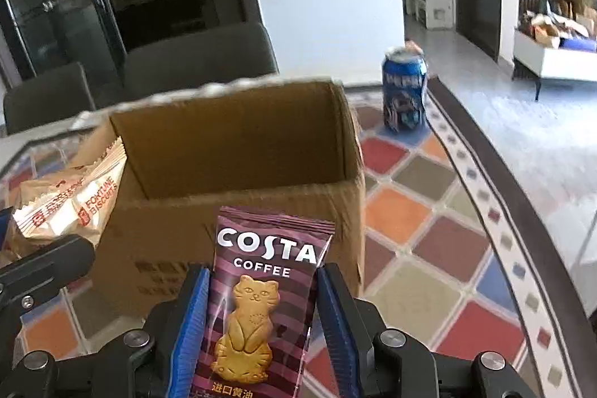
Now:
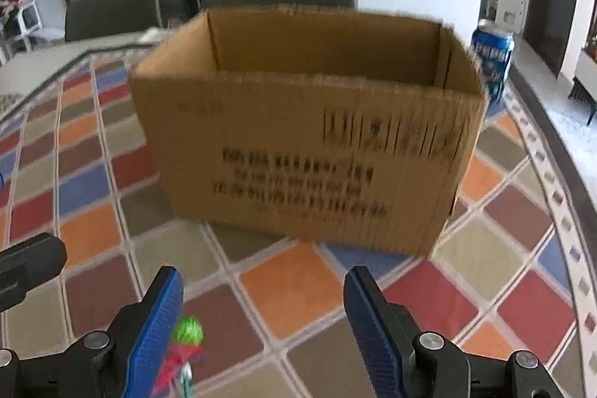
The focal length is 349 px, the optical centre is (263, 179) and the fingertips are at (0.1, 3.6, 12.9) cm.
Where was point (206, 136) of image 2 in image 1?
[121, 253]
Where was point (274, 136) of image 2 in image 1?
[176, 248]
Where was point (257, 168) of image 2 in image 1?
[168, 274]
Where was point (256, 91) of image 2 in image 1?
[153, 214]
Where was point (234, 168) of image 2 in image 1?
[150, 276]
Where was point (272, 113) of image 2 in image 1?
[164, 232]
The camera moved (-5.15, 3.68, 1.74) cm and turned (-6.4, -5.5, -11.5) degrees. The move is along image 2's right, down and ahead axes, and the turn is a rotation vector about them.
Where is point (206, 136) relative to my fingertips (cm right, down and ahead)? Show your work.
In image 1: (121, 253)
Lens distortion: too large to triangulate
Depth ≈ 23.1 cm
Right of the camera = (x - centre x) * depth / focal length = (206 - 263) * 23.1 / 349 = -3.8 cm
Down from the camera = (y - centre y) * depth / focal length = (136 - 179) * 23.1 / 349 = -2.8 cm
Offset = (right, down, depth) - fingertips = (-3.8, -2.8, 23.1) - (0.1, 3.6, 12.9) = (-3.9, -6.4, 10.2) cm
Is that point where the fingertips would close? no
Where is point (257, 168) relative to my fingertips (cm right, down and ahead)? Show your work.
In image 1: (168, 274)
Lens distortion: too large to triangulate
Depth ≈ 23.7 cm
Right of the camera = (x - centre x) * depth / focal length = (257 - 263) * 23.7 / 349 = -0.4 cm
Down from the camera = (y - centre y) * depth / focal length = (168 - 179) * 23.7 / 349 = -0.7 cm
Offset = (right, down, depth) - fingertips = (-0.4, -0.7, 23.7) - (0.1, 3.6, 12.9) = (-0.5, -4.3, 10.8) cm
Is that point where the fingertips would close? no
